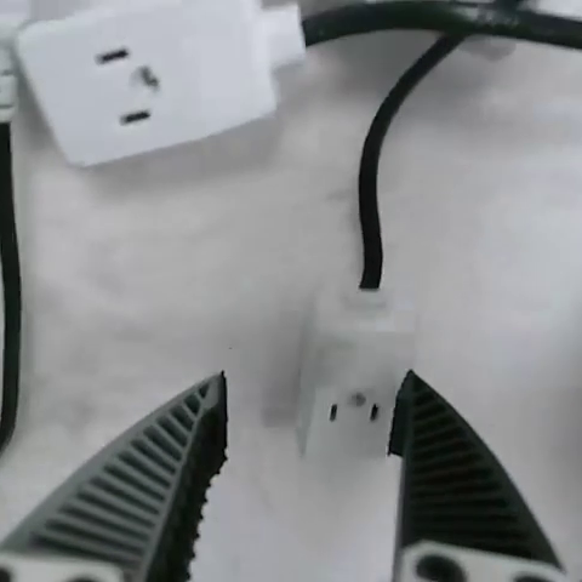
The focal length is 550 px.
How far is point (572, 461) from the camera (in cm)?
19.5
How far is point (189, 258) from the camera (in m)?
0.14
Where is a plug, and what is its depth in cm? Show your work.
Pixel: (131, 78)
Endpoints: (37, 100), (302, 35)
Apparent size = √((302 - 37)² + (100 - 35)²) = 273 px
Actual size ≈ 5.0 cm
Depth = focal length × actual size / apparent size = 550 × 5.0 / 273 = 10.1 cm
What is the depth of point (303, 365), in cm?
16.3
